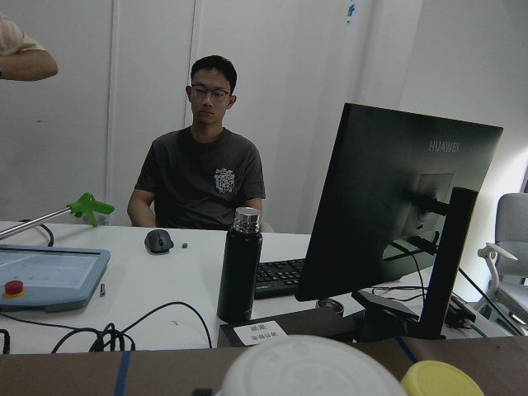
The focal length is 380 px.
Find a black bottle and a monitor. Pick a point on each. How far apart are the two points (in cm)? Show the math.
Black bottle: at (244, 237), depth: about 70.9 cm
Monitor: at (402, 168), depth: about 62.1 cm
Offset in the image plane: about 28.8 cm
Depth offset = 70.9 - 62.1 = 8.8 cm
Total distance = sqrt(offset in the image plane^2 + depth offset^2) = sqrt(28.8^2 + 8.8^2) = 30.1 cm
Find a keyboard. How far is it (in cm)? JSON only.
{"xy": [277, 276], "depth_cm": 92.7}
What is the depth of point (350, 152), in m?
0.535
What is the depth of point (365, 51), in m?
2.065
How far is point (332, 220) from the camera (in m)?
0.568
